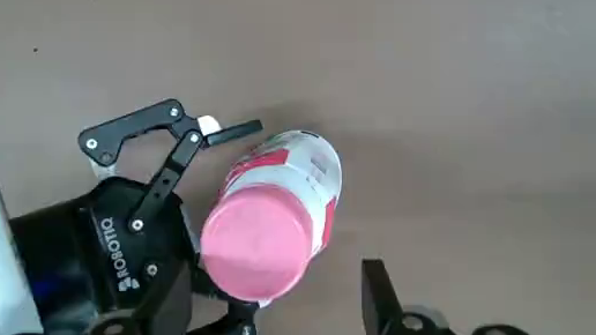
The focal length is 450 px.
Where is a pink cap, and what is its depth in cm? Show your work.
Location: (256, 236)
Opposite edges: (256, 185), (256, 300)
Size in the image = 300 - 185 = 115 px
True size ≈ 4.0 cm
Depth = focal length · true size / size in the image = 450 · 4.0 / 115 = 15.7 cm
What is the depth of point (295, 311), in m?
0.36
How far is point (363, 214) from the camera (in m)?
0.35
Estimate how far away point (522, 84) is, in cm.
34.1
